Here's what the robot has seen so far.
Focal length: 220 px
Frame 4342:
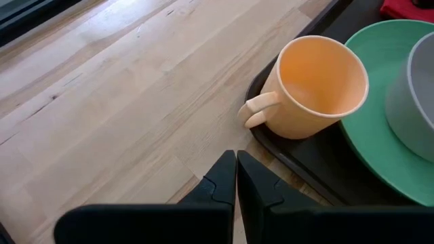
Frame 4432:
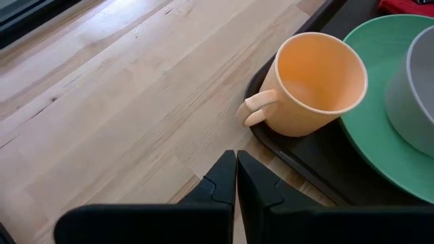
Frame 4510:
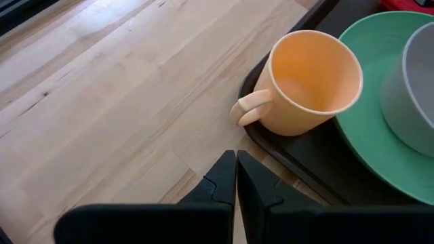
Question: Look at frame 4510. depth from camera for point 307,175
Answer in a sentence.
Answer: The estimated depth of point 307,175 from the camera is 24.8 cm.

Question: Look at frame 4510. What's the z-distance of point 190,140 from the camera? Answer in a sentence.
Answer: Seen from the camera, point 190,140 lies at a depth of 26.1 cm.

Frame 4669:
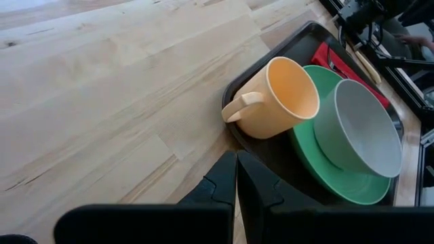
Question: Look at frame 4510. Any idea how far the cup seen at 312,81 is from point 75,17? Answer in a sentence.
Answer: Going straight from the cup seen at 312,81 to point 75,17 covers 33.0 cm.

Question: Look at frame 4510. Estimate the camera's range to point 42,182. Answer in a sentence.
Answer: The distance between the lens and point 42,182 is 23.4 cm.

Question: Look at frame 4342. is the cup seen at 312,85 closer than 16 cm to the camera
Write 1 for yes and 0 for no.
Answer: 0

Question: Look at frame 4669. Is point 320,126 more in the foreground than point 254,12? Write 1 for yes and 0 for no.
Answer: 1

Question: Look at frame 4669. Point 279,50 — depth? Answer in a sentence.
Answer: From the look of it, point 279,50 is 42.3 cm from the camera.

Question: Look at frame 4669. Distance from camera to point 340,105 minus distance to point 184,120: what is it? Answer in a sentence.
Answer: The distance from the camera to point 340,105 exceeds that to point 184,120 by 14.6 cm.

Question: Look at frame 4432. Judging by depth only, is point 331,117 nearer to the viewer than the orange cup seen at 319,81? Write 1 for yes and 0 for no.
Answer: 1

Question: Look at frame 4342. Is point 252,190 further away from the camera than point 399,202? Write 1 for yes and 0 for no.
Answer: 0

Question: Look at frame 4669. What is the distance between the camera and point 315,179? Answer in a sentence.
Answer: The estimated depth of point 315,179 from the camera is 33.4 cm.

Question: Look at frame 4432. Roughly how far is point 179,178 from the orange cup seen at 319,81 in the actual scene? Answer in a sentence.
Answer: The real-world distance between point 179,178 and the orange cup seen at 319,81 is approximately 19.7 cm.

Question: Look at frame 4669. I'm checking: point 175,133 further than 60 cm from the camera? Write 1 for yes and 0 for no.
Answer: 0

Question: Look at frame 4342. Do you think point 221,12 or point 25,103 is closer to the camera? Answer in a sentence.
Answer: Of the two, point 221,12 and point 25,103, the one nearest the camera is point 25,103.

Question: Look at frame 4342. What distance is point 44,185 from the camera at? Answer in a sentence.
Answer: The distance from the camera to point 44,185 is 23.5 cm.

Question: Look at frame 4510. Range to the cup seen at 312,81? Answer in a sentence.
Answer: From where the picture was taken, the cup seen at 312,81 is about 26.0 cm away.

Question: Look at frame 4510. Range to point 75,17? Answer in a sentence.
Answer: Measured from the camera, point 75,17 is 30.3 cm away.

